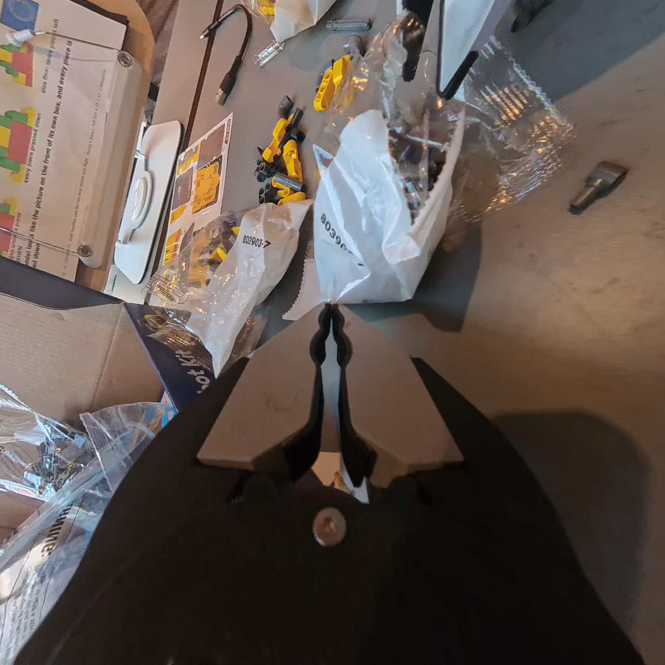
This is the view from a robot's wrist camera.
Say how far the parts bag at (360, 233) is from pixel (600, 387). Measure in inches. 4.0 in
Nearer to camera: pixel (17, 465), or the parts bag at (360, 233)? The parts bag at (360, 233) is closer.
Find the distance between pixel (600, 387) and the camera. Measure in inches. I'd say 3.8 in.
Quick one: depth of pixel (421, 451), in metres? Estimated at 0.067 m.
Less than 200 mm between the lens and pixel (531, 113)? Yes
